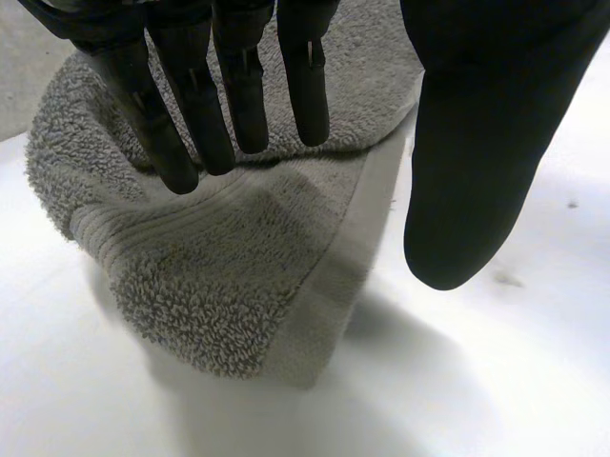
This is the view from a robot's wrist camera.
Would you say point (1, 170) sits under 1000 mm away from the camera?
Yes
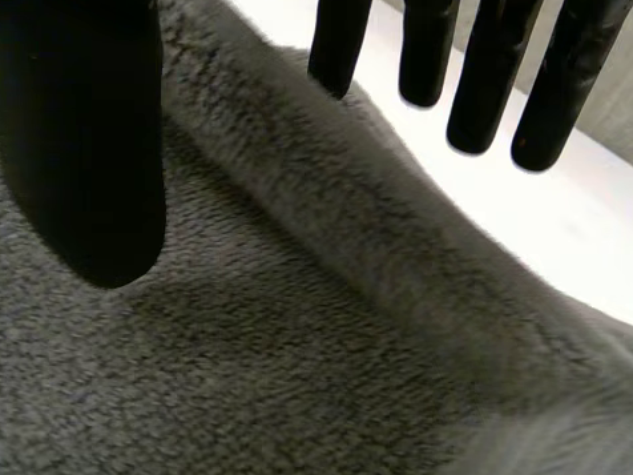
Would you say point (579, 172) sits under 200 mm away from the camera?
No
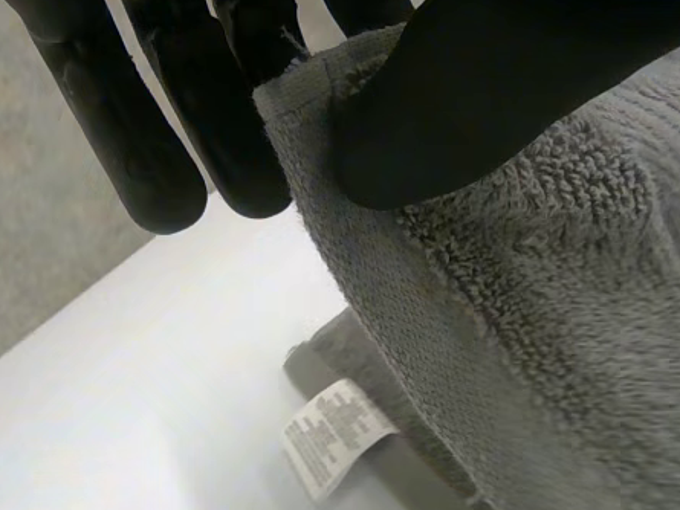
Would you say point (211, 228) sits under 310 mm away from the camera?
No
